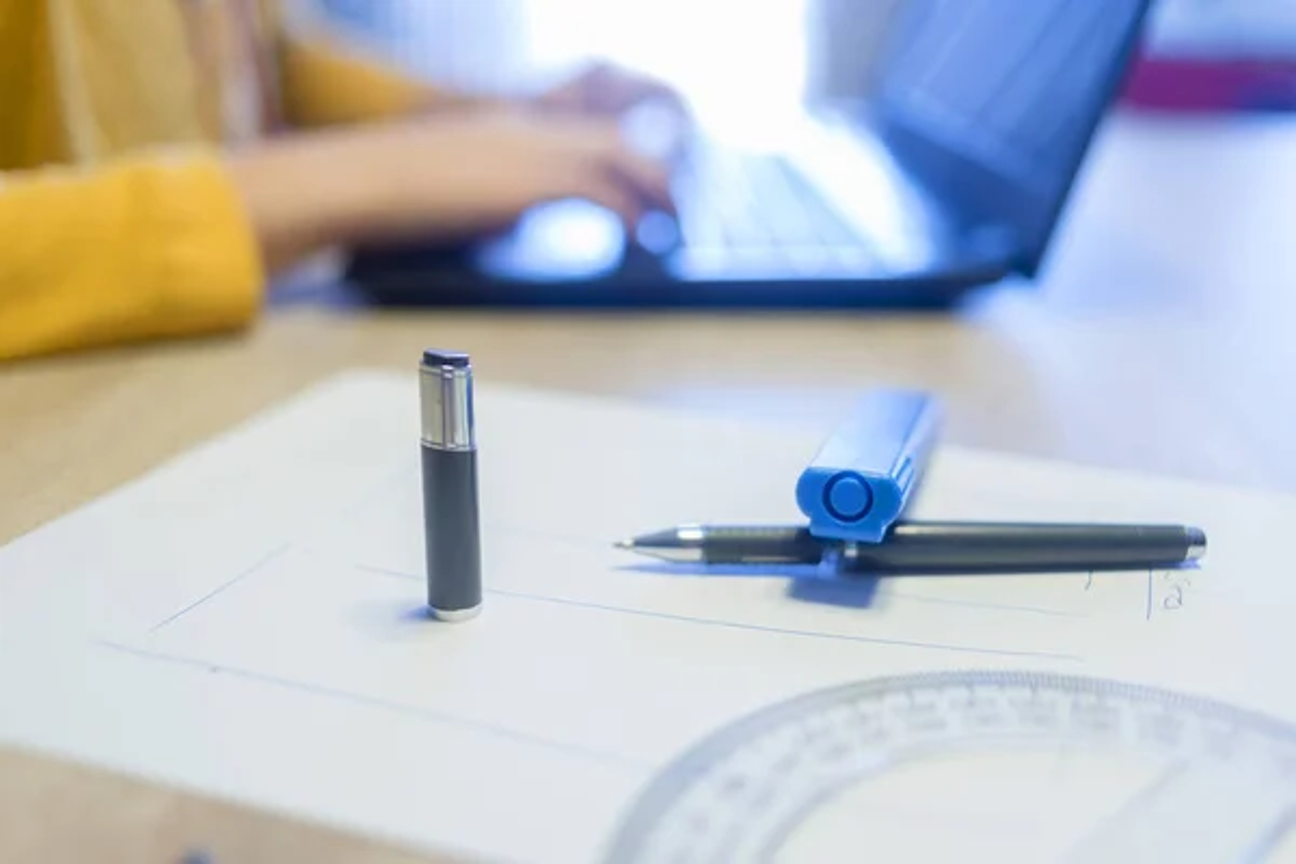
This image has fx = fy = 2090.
[request] For my lab report, what is the width of the black pen? (in mm)
[reply] 9mm
[request] How long is it, the black pen?
a: 243mm b: 123mm
[reply] b
